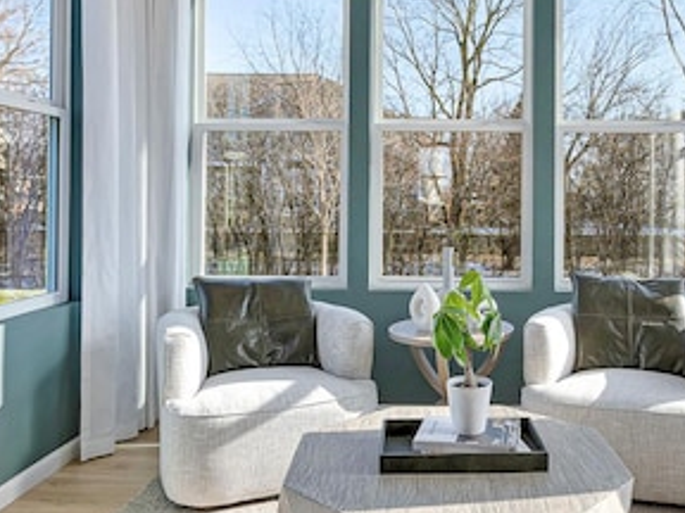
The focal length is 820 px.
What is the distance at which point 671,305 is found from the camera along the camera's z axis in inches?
136

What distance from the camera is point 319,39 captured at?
14.7ft

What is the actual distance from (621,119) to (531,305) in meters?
1.12

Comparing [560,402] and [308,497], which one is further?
[560,402]

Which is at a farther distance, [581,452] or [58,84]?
[58,84]

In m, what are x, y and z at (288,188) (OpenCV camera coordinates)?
(-0.28, -0.37, 4.52)

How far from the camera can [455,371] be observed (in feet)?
15.3

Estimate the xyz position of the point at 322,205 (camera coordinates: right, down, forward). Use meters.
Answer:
(-0.10, -0.28, 4.49)

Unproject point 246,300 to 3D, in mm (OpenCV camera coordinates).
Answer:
(-412, 188, 3692)

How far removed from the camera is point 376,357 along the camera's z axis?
440 centimetres

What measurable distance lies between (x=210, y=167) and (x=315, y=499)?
291 cm

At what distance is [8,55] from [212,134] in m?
1.26

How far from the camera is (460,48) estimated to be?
14.3ft

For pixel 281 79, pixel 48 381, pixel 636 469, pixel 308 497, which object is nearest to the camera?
pixel 308 497

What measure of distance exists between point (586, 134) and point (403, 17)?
118cm

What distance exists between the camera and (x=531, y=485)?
2006 mm

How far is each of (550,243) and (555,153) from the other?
1.59ft

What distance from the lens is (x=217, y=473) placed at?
3.15 m

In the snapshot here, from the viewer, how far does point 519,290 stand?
4324 mm

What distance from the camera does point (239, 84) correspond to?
4.56 metres

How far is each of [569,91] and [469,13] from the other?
0.69 metres

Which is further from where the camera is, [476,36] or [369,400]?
[476,36]

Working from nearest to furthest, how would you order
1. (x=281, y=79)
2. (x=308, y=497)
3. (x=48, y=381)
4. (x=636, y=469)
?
1. (x=308, y=497)
2. (x=636, y=469)
3. (x=48, y=381)
4. (x=281, y=79)
